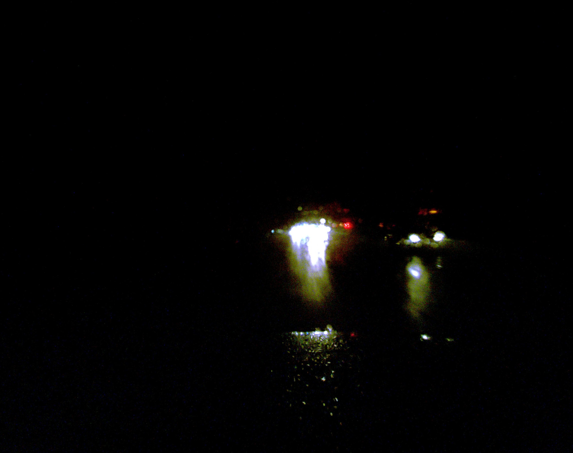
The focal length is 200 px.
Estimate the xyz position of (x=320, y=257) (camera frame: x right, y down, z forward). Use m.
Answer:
(1.74, 1.52, 10.58)

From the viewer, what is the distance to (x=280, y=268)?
8.46 metres

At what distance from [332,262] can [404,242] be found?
6168 millimetres

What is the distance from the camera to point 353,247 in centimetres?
1530

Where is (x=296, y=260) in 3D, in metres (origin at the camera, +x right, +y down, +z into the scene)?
(0.43, 1.53, 9.64)

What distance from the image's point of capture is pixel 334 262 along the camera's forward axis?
913cm

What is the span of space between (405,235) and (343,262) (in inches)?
241

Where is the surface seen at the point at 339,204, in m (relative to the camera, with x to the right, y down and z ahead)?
(14.69, -6.99, 56.83)

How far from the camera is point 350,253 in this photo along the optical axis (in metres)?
11.7

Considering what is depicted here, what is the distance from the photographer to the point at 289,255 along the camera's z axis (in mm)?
11921

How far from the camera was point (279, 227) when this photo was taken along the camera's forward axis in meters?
78.2

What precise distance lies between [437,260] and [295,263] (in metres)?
6.30

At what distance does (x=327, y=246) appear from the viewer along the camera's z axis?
54.8ft

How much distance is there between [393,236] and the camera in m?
12.8

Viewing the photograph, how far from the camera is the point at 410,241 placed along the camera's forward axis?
12374 mm

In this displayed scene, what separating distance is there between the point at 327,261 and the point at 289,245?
30.6 feet

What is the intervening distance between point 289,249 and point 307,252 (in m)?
1.68
